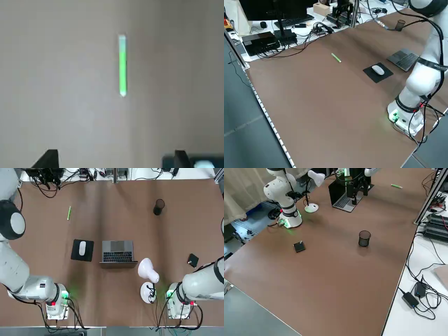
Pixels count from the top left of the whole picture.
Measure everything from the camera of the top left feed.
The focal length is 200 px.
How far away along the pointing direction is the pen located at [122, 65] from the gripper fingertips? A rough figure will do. 12 inches
